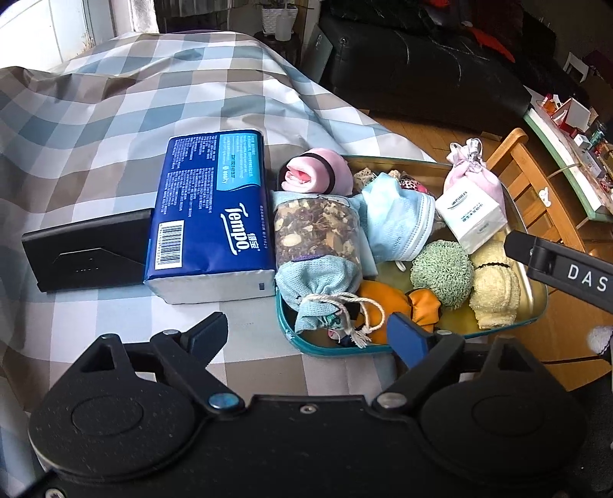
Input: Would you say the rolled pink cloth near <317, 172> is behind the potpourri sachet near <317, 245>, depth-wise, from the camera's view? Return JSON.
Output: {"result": true}
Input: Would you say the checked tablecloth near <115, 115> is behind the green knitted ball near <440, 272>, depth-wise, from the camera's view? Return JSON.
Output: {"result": true}
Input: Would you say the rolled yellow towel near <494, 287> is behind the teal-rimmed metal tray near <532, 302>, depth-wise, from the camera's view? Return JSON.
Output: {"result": false}
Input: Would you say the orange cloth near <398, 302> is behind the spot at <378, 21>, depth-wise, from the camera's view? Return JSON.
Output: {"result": false}
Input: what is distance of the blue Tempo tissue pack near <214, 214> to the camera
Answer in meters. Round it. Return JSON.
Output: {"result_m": 0.21}
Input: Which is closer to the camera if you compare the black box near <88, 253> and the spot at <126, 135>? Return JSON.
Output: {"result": "black box near <88, 253>"}
